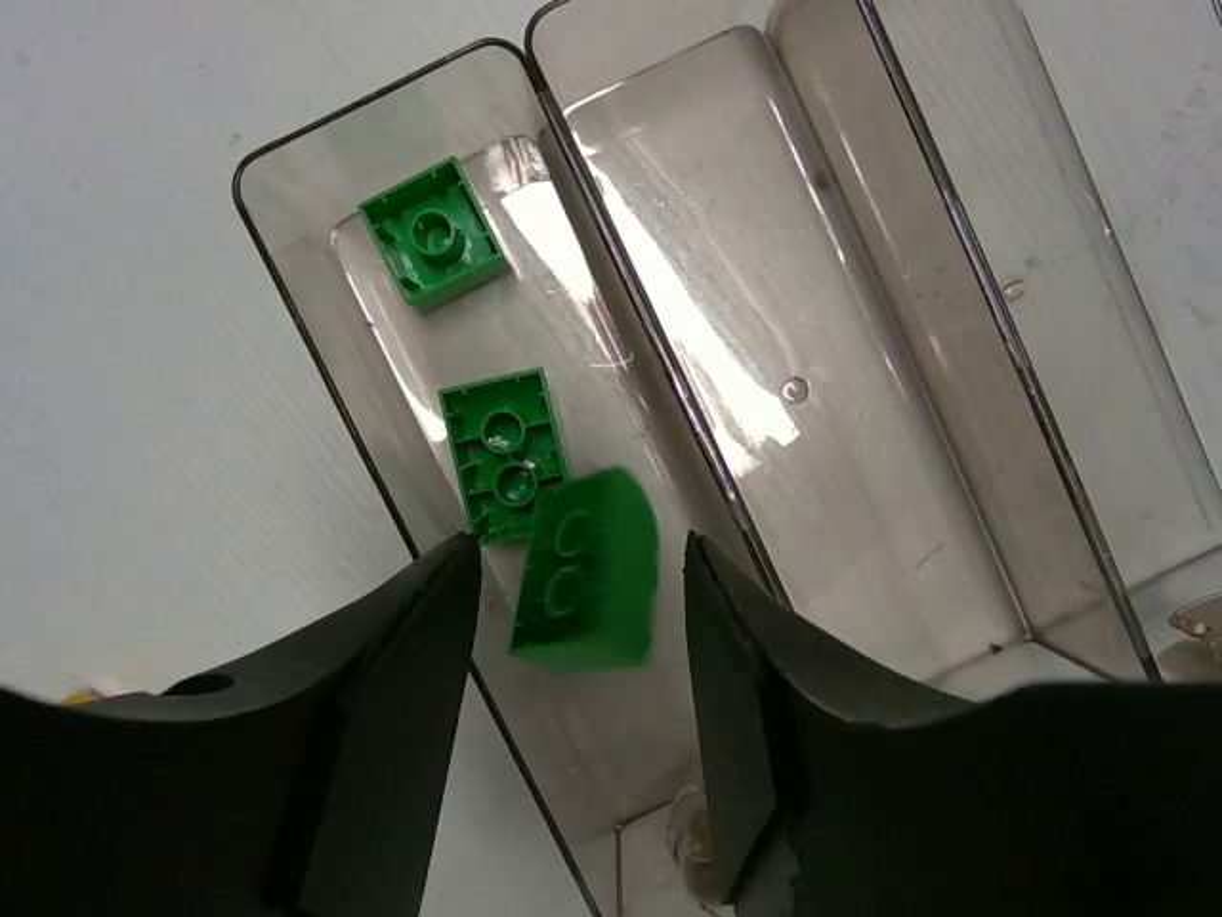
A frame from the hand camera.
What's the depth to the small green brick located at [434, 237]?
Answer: 0.220 meters
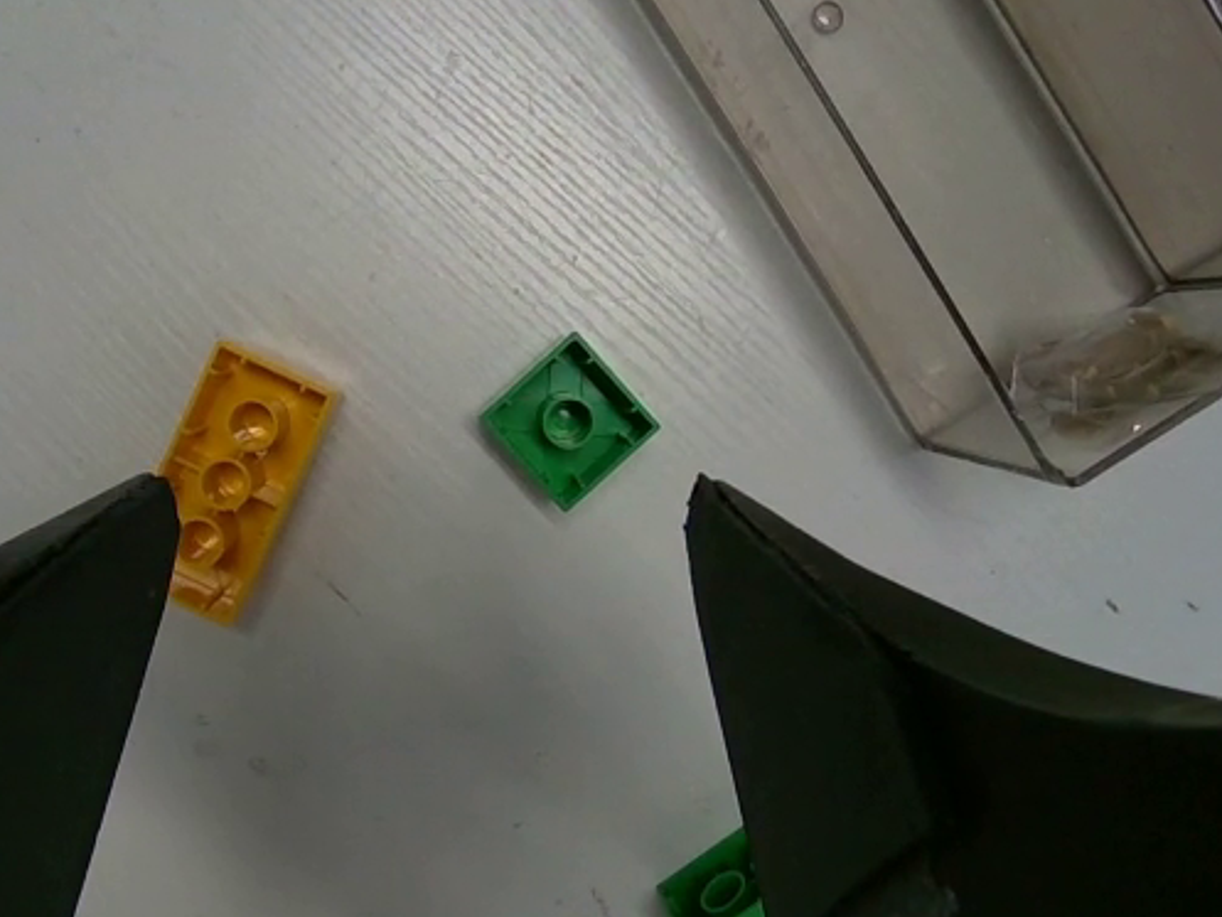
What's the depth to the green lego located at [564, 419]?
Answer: 0.242 meters
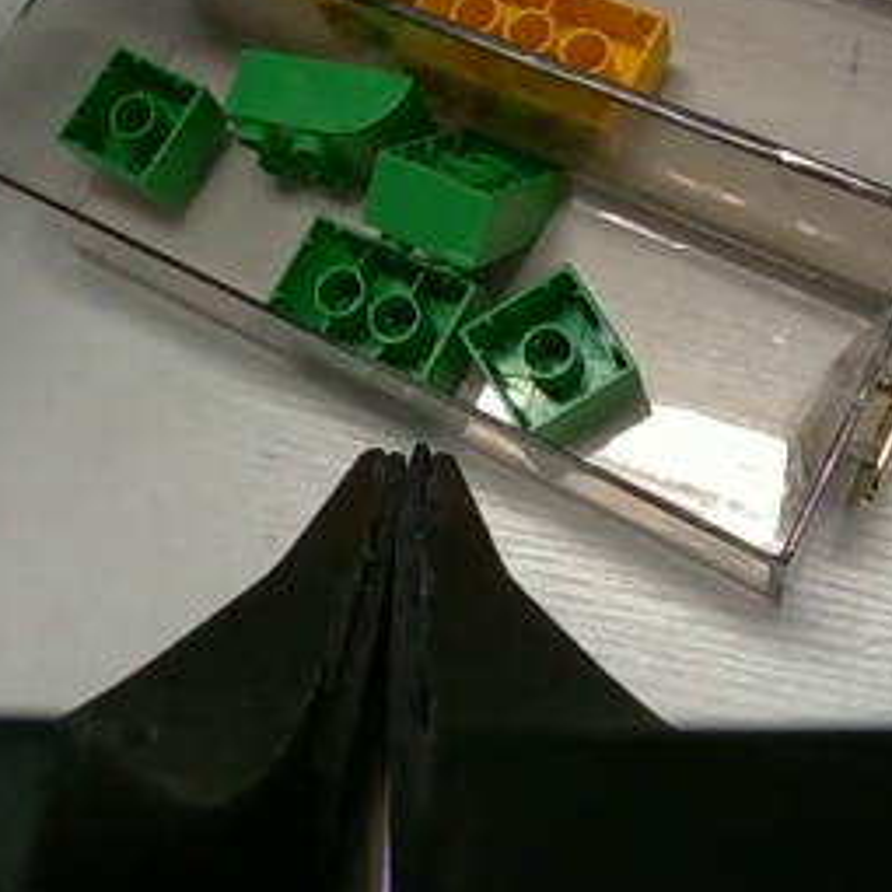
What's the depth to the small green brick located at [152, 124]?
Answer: 0.369 meters
